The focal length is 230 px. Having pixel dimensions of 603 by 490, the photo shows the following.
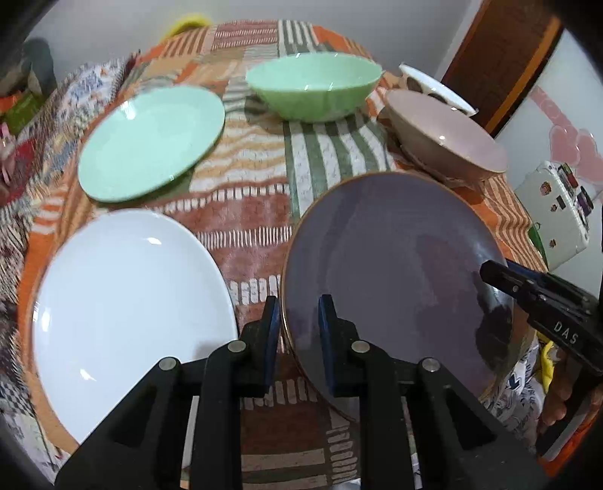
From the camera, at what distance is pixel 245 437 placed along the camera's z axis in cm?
10.3

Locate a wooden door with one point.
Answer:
[501, 57]

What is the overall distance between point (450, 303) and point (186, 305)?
0.19 meters

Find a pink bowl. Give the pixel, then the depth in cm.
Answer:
(445, 132), 23.2 cm

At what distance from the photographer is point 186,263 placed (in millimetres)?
142

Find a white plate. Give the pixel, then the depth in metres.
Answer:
[132, 320], 0.126 metres

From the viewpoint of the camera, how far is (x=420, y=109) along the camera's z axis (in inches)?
9.04

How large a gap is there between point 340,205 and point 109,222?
19.1cm

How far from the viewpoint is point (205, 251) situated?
14.4cm

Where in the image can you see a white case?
(554, 215)

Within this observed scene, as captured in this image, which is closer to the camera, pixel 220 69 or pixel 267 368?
pixel 267 368

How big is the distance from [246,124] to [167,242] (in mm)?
152

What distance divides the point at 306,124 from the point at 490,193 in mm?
246

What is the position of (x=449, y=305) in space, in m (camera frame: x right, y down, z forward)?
(0.109, 0.046, 0.143)

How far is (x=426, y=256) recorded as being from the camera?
0.16m

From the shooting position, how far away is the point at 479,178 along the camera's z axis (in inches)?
6.43

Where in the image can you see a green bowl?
[315, 89]

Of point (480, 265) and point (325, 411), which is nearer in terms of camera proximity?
point (325, 411)

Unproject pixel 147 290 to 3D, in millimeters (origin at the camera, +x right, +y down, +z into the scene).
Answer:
(-110, 33, 136)

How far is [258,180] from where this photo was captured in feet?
0.60

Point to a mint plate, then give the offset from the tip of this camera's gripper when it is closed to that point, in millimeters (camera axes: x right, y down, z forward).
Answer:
(151, 141), offset (-170, -150, 71)

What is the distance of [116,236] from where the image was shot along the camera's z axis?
0.14 m
